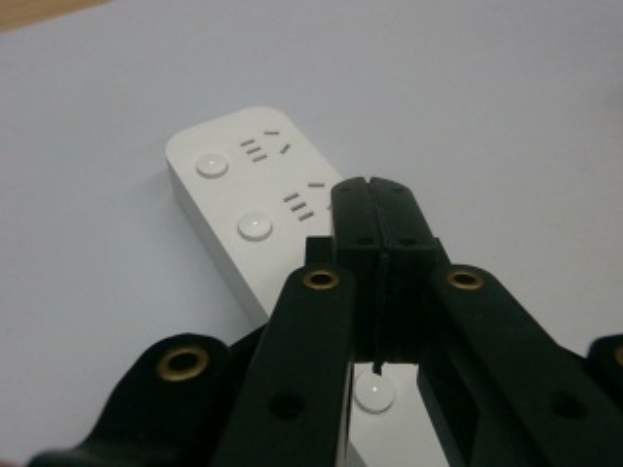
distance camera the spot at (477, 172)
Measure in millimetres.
It's about 257 millimetres away.
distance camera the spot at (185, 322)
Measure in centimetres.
Its depth is about 19.4 centimetres.
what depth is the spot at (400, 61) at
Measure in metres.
Looks like 0.325 metres.
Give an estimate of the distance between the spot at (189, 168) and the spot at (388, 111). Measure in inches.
Just about 5.8 inches.
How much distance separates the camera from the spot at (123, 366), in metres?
Depth: 0.182 metres.
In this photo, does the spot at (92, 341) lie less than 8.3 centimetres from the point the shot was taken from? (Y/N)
N
